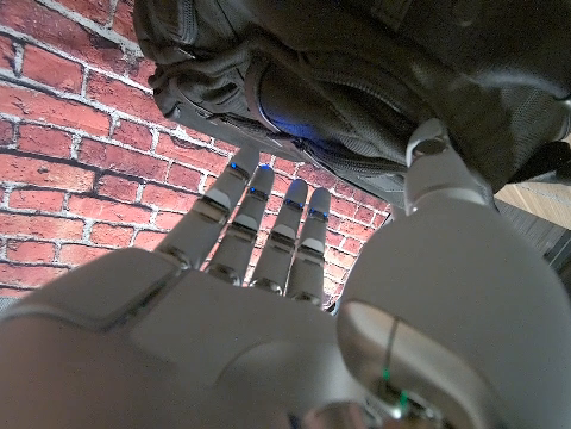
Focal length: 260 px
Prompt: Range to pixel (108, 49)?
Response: About 57.8 cm.

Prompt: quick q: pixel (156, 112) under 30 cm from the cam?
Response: No.

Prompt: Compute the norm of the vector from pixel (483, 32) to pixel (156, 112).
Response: About 70.5 cm.

